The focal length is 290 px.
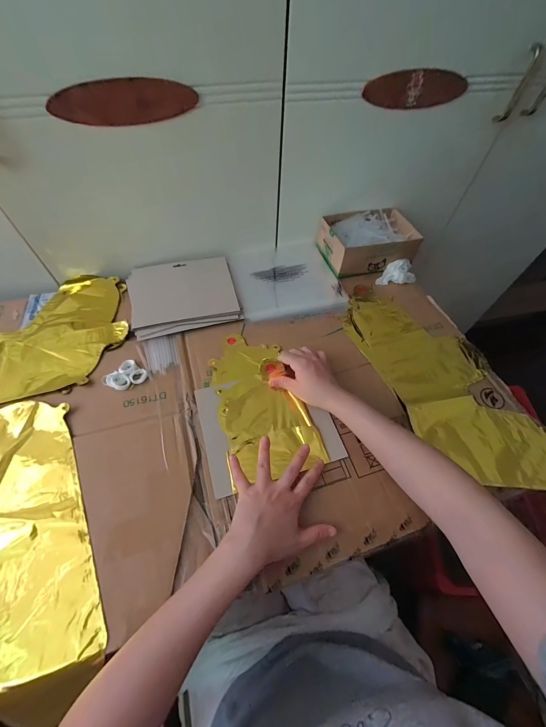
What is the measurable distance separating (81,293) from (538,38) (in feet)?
3.044

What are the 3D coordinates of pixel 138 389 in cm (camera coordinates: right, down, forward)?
(-21.5, 4.1, 46.6)

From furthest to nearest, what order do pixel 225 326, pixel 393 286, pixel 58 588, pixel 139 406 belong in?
1. pixel 393 286
2. pixel 225 326
3. pixel 139 406
4. pixel 58 588

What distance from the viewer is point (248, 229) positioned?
683mm

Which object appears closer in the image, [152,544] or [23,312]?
[152,544]

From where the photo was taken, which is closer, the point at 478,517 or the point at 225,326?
the point at 478,517

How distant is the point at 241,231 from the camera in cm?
68.3

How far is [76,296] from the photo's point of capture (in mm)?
578

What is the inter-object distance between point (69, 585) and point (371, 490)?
0.382 m

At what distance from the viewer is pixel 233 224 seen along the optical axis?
0.674 meters

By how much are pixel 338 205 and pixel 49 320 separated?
2.062 feet

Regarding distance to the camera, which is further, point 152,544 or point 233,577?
point 152,544

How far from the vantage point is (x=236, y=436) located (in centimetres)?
42.8

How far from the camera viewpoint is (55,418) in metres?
0.424

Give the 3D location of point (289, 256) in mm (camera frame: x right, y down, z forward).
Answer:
(38, -256, 696)

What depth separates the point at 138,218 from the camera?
24.44 inches

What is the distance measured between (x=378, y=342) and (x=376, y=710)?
0.450 meters

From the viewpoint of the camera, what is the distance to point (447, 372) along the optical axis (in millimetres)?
512

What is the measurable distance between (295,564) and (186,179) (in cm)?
71.7

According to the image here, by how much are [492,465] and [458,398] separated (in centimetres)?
10.7

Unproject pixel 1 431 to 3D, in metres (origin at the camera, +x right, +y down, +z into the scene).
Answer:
(-0.383, 0.096, 0.412)

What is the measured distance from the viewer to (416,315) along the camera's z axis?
1.895ft

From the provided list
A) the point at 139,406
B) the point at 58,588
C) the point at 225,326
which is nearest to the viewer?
the point at 58,588
